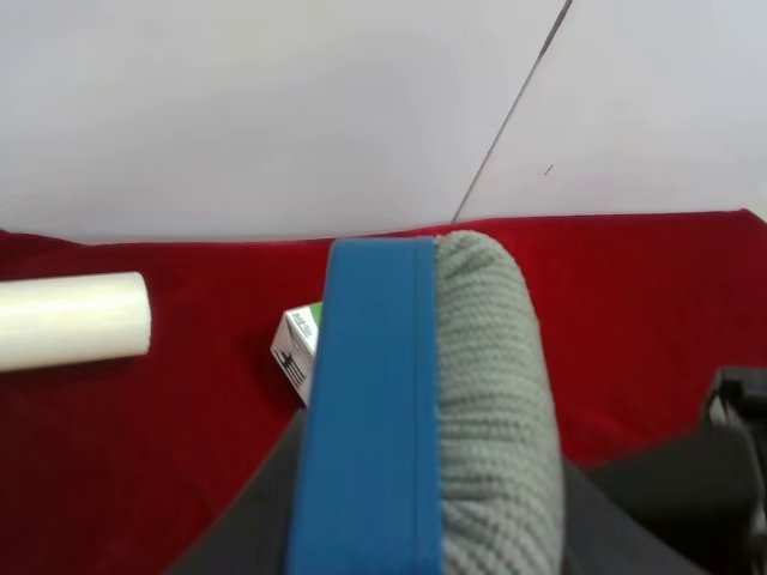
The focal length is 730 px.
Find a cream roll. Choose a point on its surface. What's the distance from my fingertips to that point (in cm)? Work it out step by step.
Where the fingertips would meet: pixel (409, 459), depth ~ 12.0 cm
Cream roll: pixel (72, 321), depth ~ 39.9 cm
Ahead = object depth - fingertip depth = 39.9 - 12.0 = 27.9 cm
Right of the fingertips ~ -17.4 cm
Down from the fingertips ~ -1.0 cm
Distance = sqrt(ahead**2 + right**2 + down**2) = sqrt(27.9**2 + (-17.4)**2 + (-1.0)**2) = 32.9 cm
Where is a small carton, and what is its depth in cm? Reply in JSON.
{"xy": [297, 350], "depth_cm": 45.6}
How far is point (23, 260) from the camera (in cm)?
46.6
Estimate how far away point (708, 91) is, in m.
0.677
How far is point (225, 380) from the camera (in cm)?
45.3
